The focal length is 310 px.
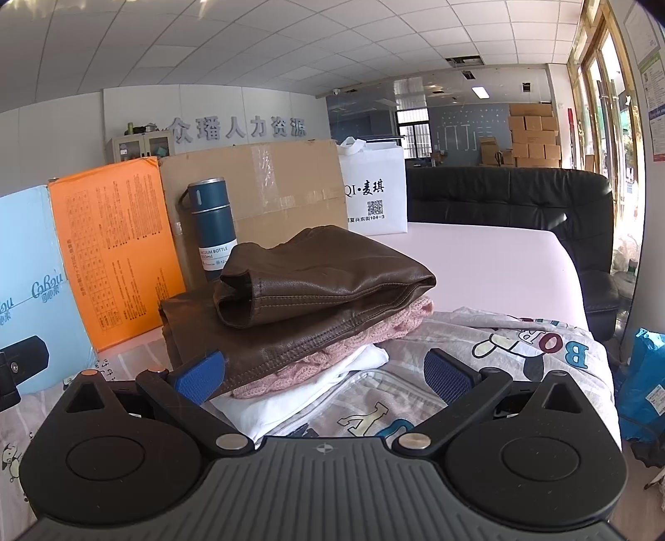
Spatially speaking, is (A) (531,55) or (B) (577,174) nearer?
(B) (577,174)

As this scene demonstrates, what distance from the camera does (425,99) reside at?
5255mm

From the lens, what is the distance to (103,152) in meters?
2.934

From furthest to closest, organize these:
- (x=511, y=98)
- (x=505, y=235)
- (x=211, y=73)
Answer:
1. (x=511, y=98)
2. (x=211, y=73)
3. (x=505, y=235)

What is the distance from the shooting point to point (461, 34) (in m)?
2.653

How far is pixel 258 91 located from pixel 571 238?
5.045 m

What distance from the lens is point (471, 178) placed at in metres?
1.581

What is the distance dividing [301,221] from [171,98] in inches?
164.56

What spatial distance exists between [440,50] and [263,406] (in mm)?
4717

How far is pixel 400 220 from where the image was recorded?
88.2cm

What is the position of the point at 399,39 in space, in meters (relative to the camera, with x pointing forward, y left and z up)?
(2.987, -0.972, 2.983)

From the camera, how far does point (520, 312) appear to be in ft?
1.180

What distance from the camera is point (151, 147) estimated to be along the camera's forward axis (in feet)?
10.179

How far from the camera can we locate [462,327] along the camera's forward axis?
285mm

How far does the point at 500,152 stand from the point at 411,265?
666.7 cm

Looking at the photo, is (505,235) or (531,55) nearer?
(505,235)

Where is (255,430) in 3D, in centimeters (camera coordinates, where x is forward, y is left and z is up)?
(22.6, 5.4, -12.4)

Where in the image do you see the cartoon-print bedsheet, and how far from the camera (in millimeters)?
(519,345), 238 millimeters
